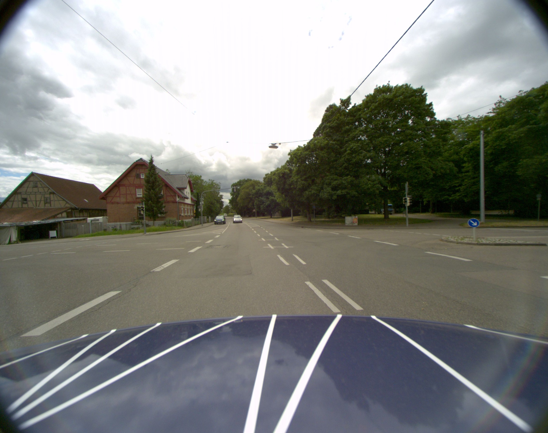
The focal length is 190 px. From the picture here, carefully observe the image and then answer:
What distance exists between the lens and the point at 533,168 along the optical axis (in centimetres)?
1714

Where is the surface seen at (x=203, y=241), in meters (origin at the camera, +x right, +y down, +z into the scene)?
(-4.97, 1.58, 13.32)

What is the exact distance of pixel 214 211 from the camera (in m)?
57.4

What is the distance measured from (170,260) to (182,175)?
31.2 meters

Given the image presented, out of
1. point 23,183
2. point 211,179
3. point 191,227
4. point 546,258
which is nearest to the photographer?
point 546,258

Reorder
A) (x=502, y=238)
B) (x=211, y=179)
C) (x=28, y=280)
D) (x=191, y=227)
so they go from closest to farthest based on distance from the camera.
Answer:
(x=28, y=280) < (x=502, y=238) < (x=191, y=227) < (x=211, y=179)

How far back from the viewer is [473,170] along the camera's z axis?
2389 centimetres

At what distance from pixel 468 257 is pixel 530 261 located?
4.92 feet

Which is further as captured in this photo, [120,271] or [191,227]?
[191,227]

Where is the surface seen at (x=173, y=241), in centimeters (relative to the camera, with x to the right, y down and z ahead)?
(-760, 169, 1447)

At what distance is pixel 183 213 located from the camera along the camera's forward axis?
32486mm

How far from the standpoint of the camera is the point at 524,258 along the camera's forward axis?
6654 mm

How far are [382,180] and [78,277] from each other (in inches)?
935

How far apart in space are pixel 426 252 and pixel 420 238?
464 cm

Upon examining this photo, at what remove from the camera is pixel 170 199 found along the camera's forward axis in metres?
29.9

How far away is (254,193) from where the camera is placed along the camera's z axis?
181 feet

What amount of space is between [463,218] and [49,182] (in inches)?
2658

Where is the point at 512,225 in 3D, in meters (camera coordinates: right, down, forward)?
(21.37, 0.58, 17.30)

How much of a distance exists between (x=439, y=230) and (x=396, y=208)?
40.9 metres

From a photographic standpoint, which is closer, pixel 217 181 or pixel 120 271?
pixel 120 271

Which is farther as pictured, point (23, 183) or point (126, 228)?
point (23, 183)

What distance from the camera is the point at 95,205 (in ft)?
127

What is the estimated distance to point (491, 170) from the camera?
78.1 feet
